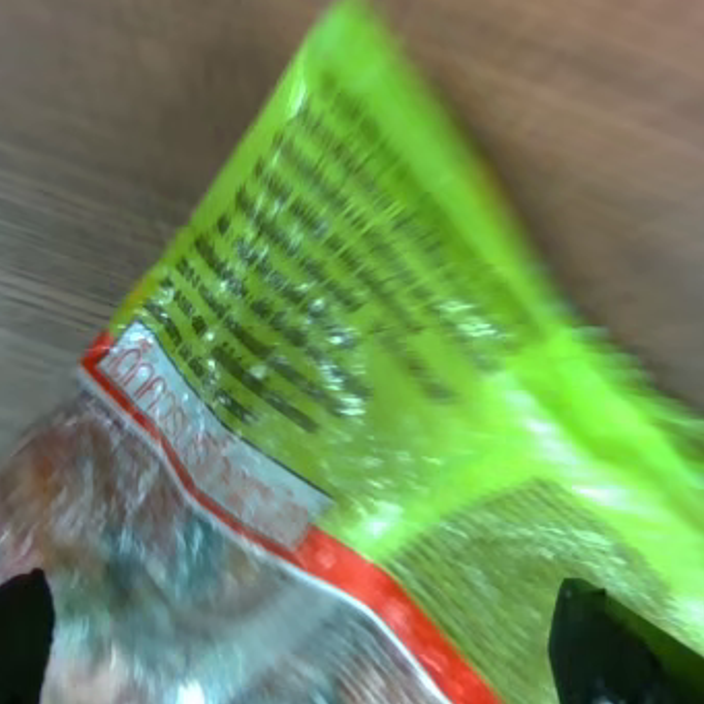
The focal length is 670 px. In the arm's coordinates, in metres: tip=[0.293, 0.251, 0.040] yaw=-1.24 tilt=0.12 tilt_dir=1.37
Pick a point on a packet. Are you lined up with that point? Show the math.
Packet: at (356, 449)
Going straight down, the gripper lands at: (322, 472)
Gap right in the picture ≈ 0.006 m
Gap up in the picture ≈ 0.006 m
Picture right, in the arm's axes = (cos(yaw), sin(yaw)) = (cos(-1.24), sin(-1.24)) = (0.325, -0.946)
Picture up, in the arm's axes = (-sin(yaw), cos(yaw)) = (0.946, 0.325)
Move = gap right × picture right + gap up × picture up = 0.006 × (0.325, -0.946) + 0.006 × (0.946, 0.325) = (0.008, -0.004) m
Goal = tip + move = (0.293, 0.251) + (0.008, -0.004) = (0.301, 0.247) m
Length of the move = √(0.008² + (-0.004)²) = 0.009 m
Lined up (within 0.02 m)? 0.009 < 0.02, so yes
